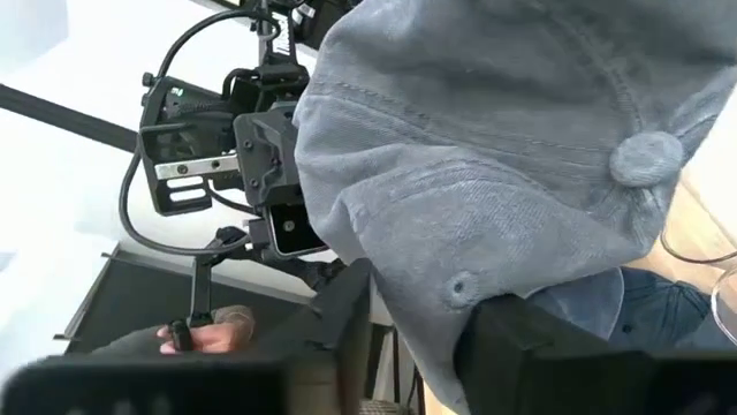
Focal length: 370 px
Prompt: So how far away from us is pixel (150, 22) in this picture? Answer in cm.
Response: 248.6

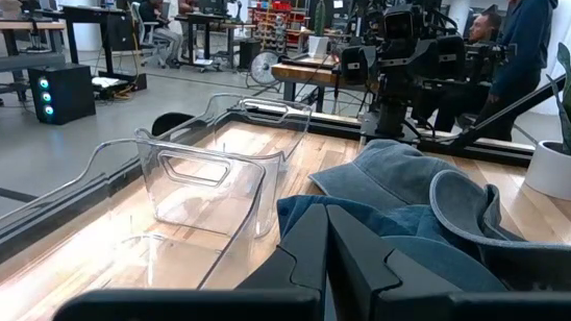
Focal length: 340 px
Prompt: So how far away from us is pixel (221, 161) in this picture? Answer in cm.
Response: 34.1

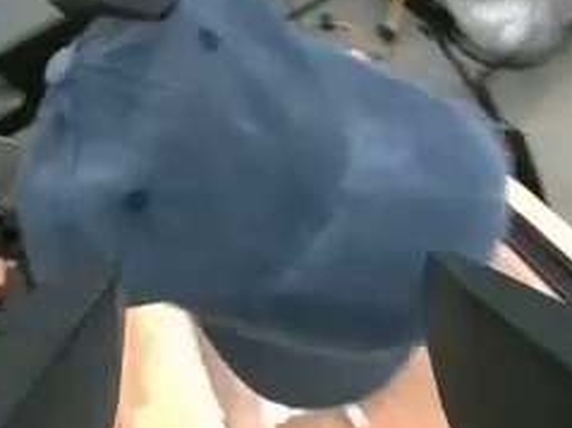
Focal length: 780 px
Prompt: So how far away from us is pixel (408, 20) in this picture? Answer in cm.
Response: 271.6

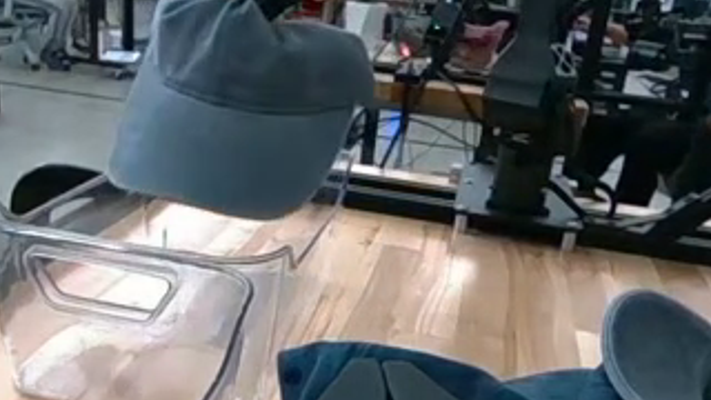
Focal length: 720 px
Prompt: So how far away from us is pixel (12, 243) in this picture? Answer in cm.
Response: 34.1

